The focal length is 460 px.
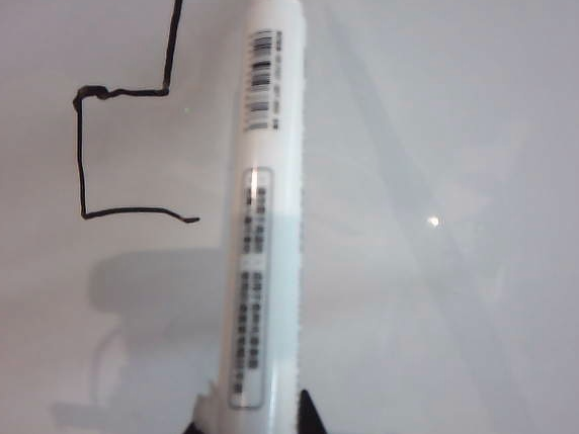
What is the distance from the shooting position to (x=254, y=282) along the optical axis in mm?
85

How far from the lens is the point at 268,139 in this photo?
0.09 meters

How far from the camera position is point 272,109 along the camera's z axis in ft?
0.31

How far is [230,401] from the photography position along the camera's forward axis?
8.0cm

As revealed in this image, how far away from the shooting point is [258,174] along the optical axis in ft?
0.30

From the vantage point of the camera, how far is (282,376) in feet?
0.27

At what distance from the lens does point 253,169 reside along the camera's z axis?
0.09 meters

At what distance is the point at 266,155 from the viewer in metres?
0.09

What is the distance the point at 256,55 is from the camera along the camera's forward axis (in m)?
0.10
